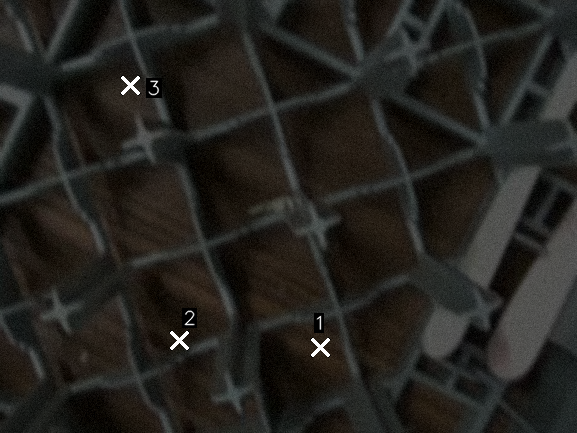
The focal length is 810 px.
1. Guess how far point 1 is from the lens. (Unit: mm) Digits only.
311
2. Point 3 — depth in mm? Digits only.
300
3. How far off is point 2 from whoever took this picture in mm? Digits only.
312
